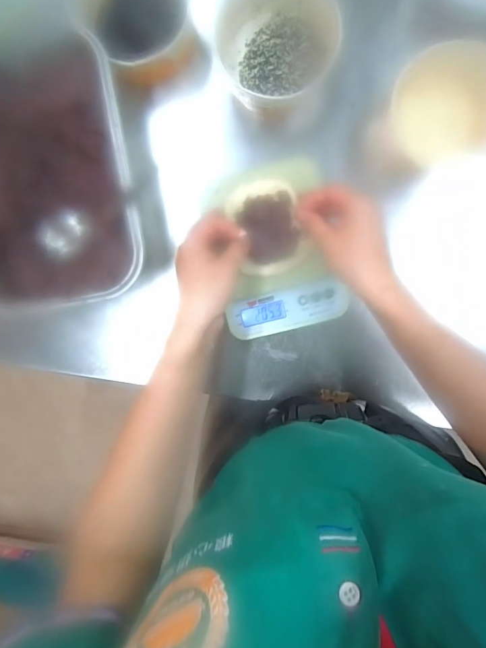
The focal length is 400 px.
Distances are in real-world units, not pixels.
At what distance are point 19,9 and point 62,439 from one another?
1440 mm

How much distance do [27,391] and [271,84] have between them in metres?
1.47

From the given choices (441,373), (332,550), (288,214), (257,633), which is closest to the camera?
(257,633)

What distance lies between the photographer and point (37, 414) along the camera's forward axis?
5.032 ft

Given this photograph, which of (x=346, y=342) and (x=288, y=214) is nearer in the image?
(x=288, y=214)

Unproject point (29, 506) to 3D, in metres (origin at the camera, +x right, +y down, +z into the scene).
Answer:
(-0.763, 0.654, 1.480)

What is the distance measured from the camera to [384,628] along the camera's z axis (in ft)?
0.60

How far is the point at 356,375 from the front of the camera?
512mm

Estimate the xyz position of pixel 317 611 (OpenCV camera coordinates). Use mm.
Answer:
(34, 128, 185)

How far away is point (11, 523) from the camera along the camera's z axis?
1460 mm

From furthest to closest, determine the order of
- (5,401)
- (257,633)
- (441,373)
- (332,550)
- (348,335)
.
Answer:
(5,401) → (348,335) → (441,373) → (332,550) → (257,633)

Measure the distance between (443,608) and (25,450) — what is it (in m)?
1.63

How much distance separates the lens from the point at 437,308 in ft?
1.77

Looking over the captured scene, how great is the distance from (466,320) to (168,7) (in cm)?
52.4

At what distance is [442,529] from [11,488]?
165.5 cm

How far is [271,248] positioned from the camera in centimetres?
45.0

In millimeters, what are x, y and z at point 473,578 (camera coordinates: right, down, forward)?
(98, 108, 175)

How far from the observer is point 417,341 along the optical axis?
1.155ft

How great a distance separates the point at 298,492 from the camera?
0.797 ft

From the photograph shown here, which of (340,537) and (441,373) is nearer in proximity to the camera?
(340,537)

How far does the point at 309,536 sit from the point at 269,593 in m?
0.03

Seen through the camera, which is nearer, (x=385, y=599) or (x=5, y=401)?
(x=385, y=599)

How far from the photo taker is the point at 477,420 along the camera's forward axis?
1.107 ft
